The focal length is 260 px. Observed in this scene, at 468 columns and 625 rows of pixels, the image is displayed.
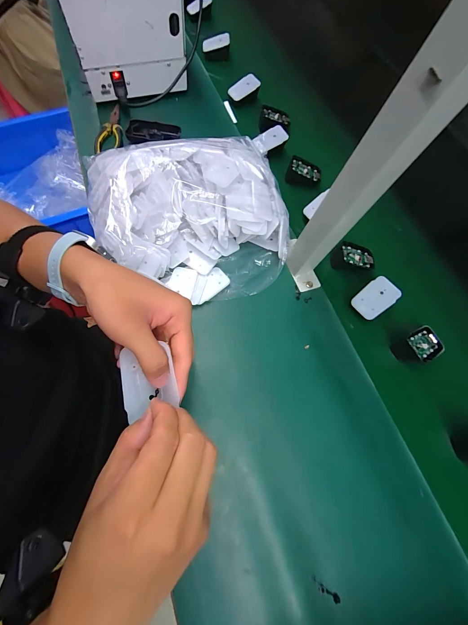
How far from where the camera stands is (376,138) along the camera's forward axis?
0.238 m

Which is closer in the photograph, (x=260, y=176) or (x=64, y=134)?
(x=260, y=176)

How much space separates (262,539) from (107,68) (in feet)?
2.760

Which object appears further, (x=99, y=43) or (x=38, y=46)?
(x=38, y=46)

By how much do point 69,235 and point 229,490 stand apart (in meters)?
0.362

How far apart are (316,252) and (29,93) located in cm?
158.6

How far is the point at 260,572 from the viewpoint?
348mm

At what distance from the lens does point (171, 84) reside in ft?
1.759

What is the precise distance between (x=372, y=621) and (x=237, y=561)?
152 millimetres

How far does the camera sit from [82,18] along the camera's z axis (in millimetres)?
404

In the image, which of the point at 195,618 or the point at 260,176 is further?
the point at 260,176

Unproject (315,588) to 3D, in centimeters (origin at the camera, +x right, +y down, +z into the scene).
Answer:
(8.8, 31.2, 35.3)

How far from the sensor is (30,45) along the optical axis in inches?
35.16

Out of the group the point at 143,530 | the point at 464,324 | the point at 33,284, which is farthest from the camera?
the point at 464,324

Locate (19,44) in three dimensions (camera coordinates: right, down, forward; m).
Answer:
(-0.879, -1.099, 0.878)

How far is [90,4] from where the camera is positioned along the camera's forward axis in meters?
0.391

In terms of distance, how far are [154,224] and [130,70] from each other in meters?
0.394

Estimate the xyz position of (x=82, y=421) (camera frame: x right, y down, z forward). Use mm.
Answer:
(-222, 151, 375)

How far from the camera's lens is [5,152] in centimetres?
70.1

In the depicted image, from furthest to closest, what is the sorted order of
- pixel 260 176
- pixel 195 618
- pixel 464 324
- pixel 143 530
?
pixel 464 324, pixel 260 176, pixel 195 618, pixel 143 530

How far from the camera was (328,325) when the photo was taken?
0.448 meters

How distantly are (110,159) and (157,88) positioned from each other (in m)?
0.272

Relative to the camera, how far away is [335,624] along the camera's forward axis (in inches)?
13.55
